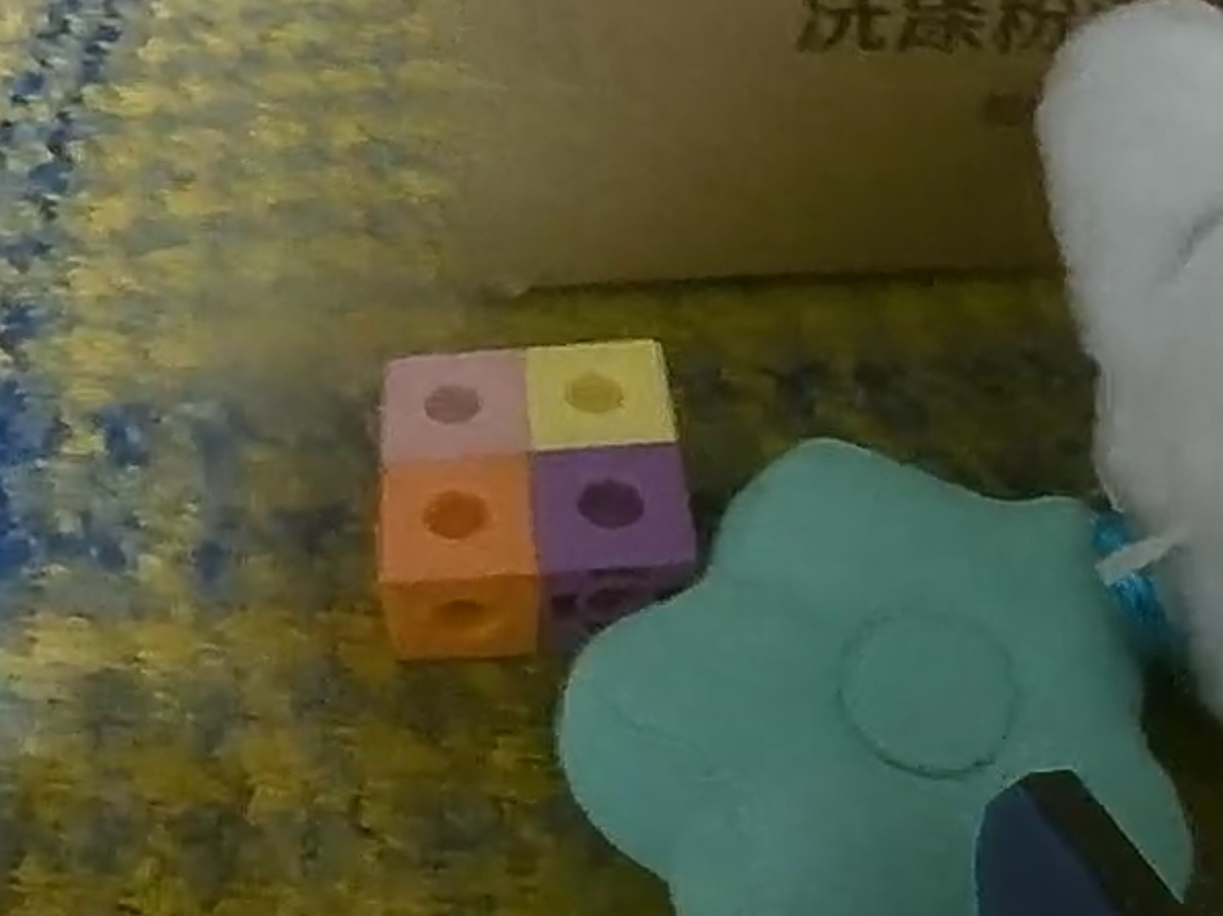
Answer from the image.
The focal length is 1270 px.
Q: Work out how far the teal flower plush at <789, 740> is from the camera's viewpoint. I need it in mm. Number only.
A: 132
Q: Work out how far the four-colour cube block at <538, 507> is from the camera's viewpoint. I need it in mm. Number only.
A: 162
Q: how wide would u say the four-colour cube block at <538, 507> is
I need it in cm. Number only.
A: 4.0
